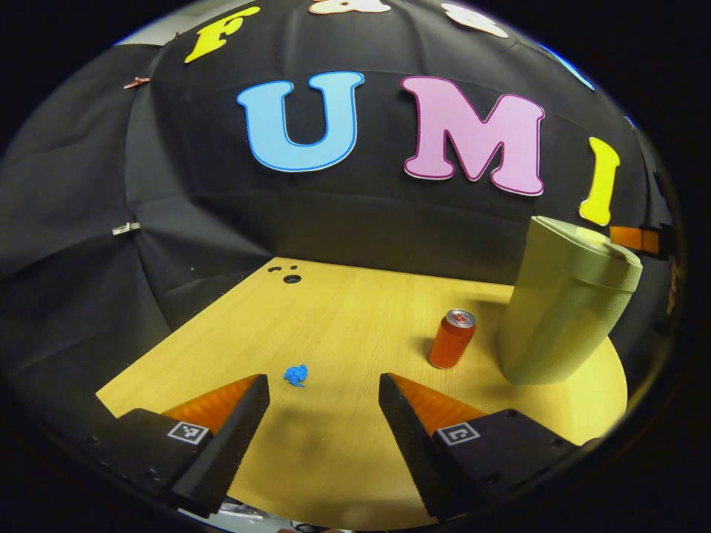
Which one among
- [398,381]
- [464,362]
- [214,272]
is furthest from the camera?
[214,272]

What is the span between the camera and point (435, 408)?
3.88 inches

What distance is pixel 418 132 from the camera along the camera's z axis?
44.5 centimetres

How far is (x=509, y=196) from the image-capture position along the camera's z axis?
472 millimetres

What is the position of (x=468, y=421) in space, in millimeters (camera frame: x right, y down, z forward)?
(54, 76, 75)

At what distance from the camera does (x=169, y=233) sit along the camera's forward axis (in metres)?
0.619

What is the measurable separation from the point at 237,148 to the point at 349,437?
776mm

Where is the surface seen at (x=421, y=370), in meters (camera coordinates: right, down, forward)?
(0.125, 0.207, 0.376)

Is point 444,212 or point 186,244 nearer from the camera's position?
point 444,212

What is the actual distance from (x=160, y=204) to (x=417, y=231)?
820 millimetres

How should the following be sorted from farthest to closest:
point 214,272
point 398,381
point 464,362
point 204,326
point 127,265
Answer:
1. point 214,272
2. point 127,265
3. point 204,326
4. point 464,362
5. point 398,381

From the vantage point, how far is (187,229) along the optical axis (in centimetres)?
65.3

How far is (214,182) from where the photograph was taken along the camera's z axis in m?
0.605

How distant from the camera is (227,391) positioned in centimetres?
10.7

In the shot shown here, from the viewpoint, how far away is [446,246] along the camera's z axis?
0.609 m

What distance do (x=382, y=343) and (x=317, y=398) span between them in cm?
18.1

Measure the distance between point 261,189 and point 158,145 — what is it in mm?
464

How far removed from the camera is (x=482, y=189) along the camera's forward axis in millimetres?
485

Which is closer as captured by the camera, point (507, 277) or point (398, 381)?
point (398, 381)

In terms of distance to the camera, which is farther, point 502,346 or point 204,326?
point 204,326

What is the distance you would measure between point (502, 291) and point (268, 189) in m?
0.774

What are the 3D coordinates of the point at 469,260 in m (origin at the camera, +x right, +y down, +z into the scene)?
(0.322, -0.022, 0.611)

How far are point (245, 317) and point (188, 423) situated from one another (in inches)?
18.79
